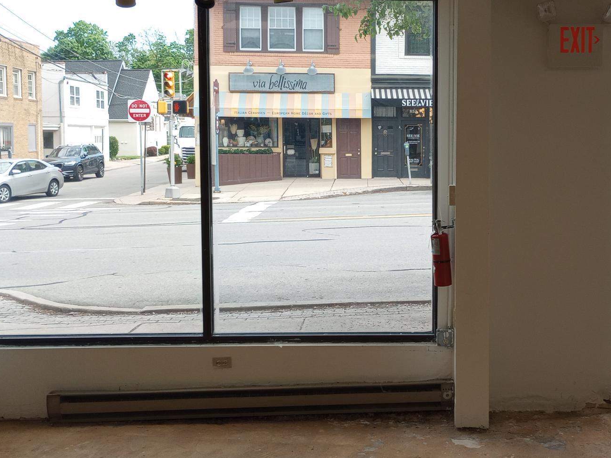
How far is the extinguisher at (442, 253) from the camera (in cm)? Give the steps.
Edge pixels: (439, 219), (441, 286)
True size: about 40.1 cm
Size in the image = sqrt((441 - 439)^2 + (286 - 219)^2) = 67 px
Focal length: about 780 px
Distance = focal length * true size / size in the image = 780 * 40.1 / 67 = 466.8 cm
